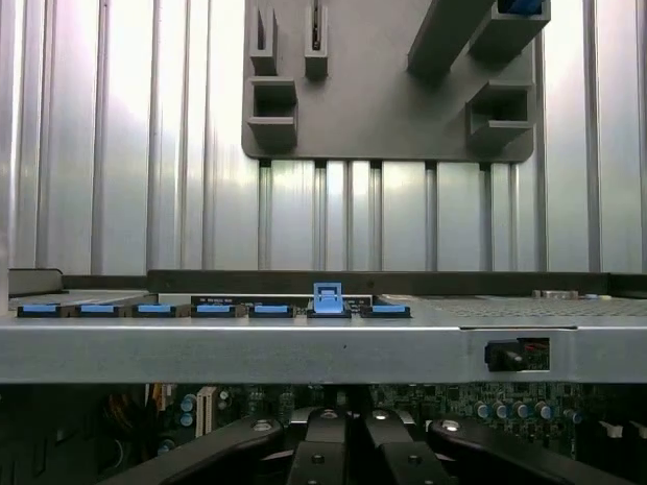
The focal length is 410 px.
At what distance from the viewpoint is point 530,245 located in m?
0.293

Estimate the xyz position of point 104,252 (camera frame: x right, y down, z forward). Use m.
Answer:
(-0.155, 0.007, 0.290)

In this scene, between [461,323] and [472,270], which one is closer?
[461,323]

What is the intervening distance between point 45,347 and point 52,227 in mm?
208

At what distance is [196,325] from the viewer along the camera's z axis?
0.406 ft

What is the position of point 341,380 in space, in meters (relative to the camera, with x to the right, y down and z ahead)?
(0.005, 0.041, 0.121)

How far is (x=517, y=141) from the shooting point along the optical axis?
11.64 inches

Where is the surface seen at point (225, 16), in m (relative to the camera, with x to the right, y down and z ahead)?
(-0.072, -0.167, 0.304)

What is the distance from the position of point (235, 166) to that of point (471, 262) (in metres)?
0.182

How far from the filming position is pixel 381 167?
0.976 ft

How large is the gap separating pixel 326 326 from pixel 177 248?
0.198 m

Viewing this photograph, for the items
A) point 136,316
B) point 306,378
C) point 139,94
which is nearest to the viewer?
point 306,378

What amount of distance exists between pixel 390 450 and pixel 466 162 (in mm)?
252

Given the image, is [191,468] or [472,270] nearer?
[191,468]

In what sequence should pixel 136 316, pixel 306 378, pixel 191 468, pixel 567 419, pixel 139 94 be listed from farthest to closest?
pixel 139 94
pixel 567 419
pixel 136 316
pixel 306 378
pixel 191 468

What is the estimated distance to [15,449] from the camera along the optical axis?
0.496 ft

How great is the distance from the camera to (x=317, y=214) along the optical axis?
294 millimetres

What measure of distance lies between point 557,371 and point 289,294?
6.99 inches

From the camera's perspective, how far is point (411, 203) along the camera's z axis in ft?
0.968

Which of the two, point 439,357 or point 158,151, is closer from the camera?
point 439,357

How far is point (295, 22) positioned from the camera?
11.71 inches

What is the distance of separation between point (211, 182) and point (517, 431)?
267 mm

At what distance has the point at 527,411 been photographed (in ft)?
0.856
